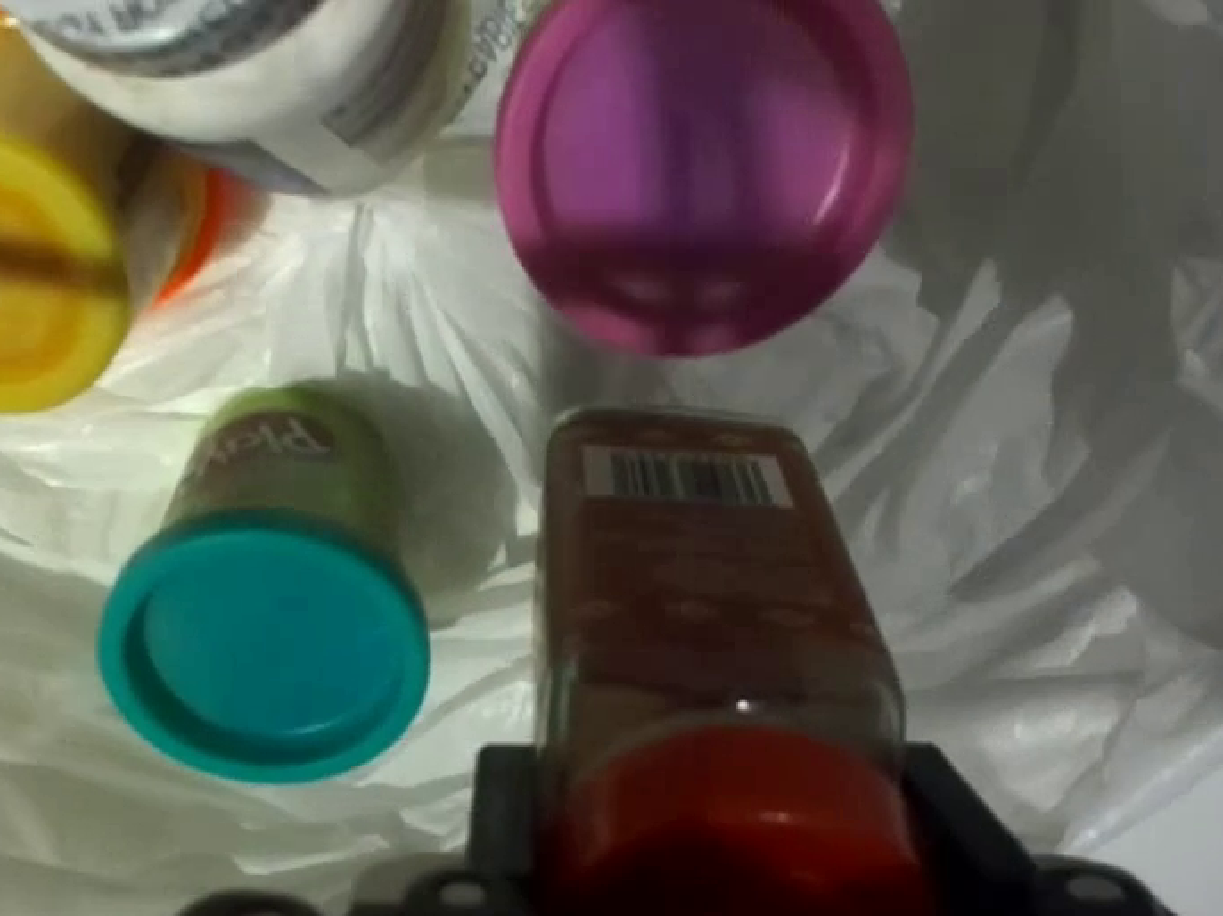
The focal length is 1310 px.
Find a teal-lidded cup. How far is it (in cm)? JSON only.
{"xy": [262, 622], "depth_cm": 20.0}
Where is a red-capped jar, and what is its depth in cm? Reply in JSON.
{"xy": [730, 875], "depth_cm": 13.2}
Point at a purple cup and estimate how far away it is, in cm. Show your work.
Position in the image: (706, 109)
Opposite edges: (496, 176), (904, 176)
Size in pixels = 904 - 496 = 408 px
Actual size ≈ 5.0 cm
Depth = focal length · actual size / size in pixels = 1310 · 5.0 / 408 = 16.1 cm
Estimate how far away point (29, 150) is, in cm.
15.7
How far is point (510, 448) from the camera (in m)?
0.23
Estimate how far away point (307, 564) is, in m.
0.19
